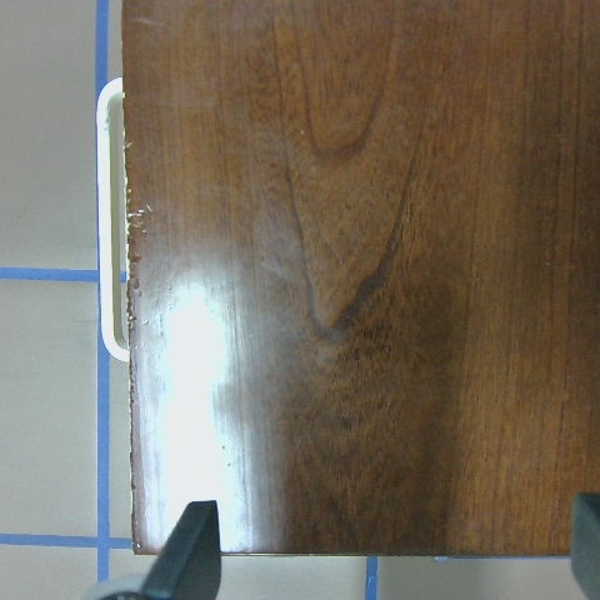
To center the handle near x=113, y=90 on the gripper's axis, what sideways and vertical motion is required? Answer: 150 mm left, 160 mm up
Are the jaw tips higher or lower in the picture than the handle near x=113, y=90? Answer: lower
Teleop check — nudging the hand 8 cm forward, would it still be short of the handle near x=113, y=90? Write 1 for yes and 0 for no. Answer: 1
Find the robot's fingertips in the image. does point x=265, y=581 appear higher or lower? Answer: lower
